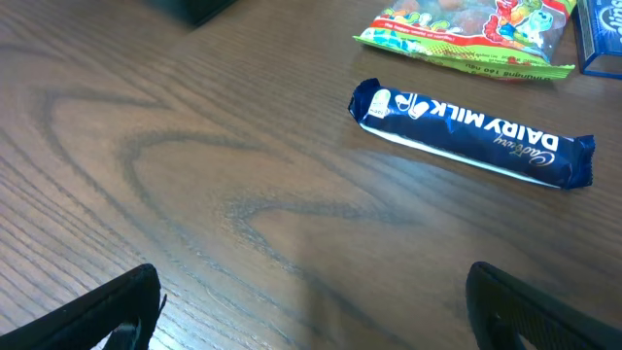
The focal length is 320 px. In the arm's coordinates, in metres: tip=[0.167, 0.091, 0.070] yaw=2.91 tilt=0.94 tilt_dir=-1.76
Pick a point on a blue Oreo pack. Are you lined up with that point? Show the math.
Blue Oreo pack: pixel (593, 56)
Going straight down, the gripper lands at: (317, 315)
Offset right in the image: about 0.198 m
Offset up in the image: about 0.166 m
Image right, in the arm's axes = (cos(yaw), sin(yaw)) = (cos(2.91), sin(2.91)) = (-0.973, 0.230)
Image up, in the arm's axes = (-sin(yaw), cos(yaw)) = (-0.230, -0.973)
Move = offset right * image right + offset up * image up = 0.198 * (-0.973, 0.230) + 0.166 * (-0.230, -0.973) = (-0.231, -0.116) m
Goal = tip + move = (0.167, 0.091) + (-0.231, -0.116) = (-0.064, -0.025) m
Length of the move = sqrt((-0.231)^2 + (-0.116)^2) = 0.258 m
Lined up (within 0.02 m)? 0.258 >= 0.02, so no
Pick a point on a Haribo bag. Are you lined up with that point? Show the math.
Haribo bag: pixel (491, 38)
Going straight down, the gripper lands at: (317, 315)
Offset right in the image: about 0.126 m
Offset up in the image: about 0.177 m
Image right, in the arm's axes = (cos(yaw), sin(yaw)) = (cos(2.91), sin(2.91)) = (-0.973, 0.230)
Image up, in the arm's axes = (-sin(yaw), cos(yaw)) = (-0.230, -0.973)
Move = offset right * image right + offset up * image up = 0.126 * (-0.973, 0.230) + 0.177 * (-0.230, -0.973) = (-0.163, -0.143) m
Goal = tip + move = (0.167, 0.091) + (-0.163, -0.143) = (0.004, -0.052) m
Length of the move = sqrt((-0.163)^2 + (-0.143)^2) = 0.217 m
Lined up (within 0.02 m)? 0.217 >= 0.02, so no
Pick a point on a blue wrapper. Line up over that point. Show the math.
Blue wrapper: pixel (424, 122)
Going straight down, the gripper lands at: (317, 315)
Offset right in the image: about 0.067 m
Offset up in the image: about 0.105 m
Image right, in the arm's axes = (cos(yaw), sin(yaw)) = (cos(2.91), sin(2.91)) = (-0.973, 0.230)
Image up, in the arm's axes = (-sin(yaw), cos(yaw)) = (-0.230, -0.973)
Move = offset right * image right + offset up * image up = 0.067 * (-0.973, 0.230) + 0.105 * (-0.230, -0.973) = (-0.089, -0.087) m
Goal = tip + move = (0.167, 0.091) + (-0.089, -0.087) = (0.078, 0.004) m
Length of the move = sqrt((-0.089)^2 + (-0.087)^2) = 0.124 m
Lined up before moving (within 0.02 m)? 0.124 >= 0.02, so no
